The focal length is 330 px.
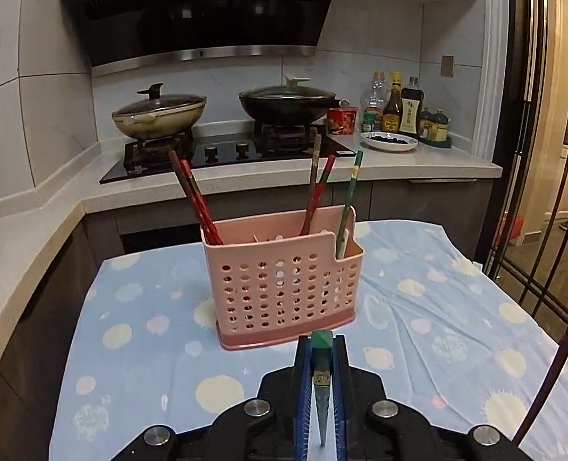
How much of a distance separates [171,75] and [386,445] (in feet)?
4.508

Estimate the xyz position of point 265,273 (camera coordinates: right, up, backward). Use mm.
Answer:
(-20, -45, -346)

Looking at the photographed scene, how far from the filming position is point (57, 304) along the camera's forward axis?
1.782ft

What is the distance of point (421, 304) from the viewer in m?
0.449

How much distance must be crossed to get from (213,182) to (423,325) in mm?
592

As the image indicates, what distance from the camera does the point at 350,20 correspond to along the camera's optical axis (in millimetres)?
1193

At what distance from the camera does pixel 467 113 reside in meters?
1.087

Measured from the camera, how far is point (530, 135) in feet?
2.791

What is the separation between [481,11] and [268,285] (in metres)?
1.279

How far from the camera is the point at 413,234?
646 millimetres

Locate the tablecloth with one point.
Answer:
[454, 319]

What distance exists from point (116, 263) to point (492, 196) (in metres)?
1.206

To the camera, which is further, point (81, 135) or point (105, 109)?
point (105, 109)

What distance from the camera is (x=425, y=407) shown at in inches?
11.57

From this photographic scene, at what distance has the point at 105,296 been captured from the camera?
474mm

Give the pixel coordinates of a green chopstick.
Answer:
(322, 393)

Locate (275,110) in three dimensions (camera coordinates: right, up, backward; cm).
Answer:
(-3.3, 37.7, -97.6)

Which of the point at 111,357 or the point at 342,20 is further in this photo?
the point at 342,20

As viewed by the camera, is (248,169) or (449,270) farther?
(248,169)
